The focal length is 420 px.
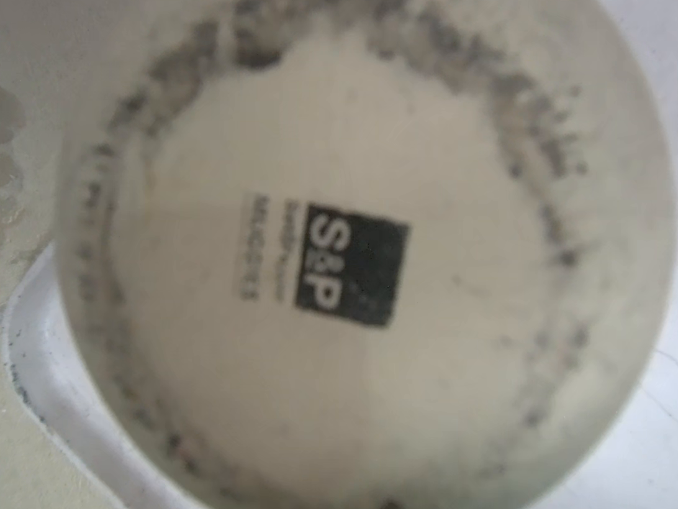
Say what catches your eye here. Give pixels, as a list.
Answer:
- cream mug (362, 249)

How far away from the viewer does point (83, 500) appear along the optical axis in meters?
0.178

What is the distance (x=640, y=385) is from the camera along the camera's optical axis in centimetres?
13.5

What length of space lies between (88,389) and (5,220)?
66 millimetres

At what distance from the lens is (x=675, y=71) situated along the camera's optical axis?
0.113 m

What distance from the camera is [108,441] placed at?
163mm

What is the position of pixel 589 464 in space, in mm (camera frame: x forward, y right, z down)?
(144, 83, 64)

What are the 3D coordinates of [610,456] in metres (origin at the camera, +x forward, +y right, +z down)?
(0.142, 0.089, 0.061)

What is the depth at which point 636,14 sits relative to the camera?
11.1cm

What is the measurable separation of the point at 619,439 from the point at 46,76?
22.1cm

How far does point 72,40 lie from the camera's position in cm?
13.3

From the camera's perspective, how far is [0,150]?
14.6 centimetres

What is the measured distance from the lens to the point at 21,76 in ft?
0.453
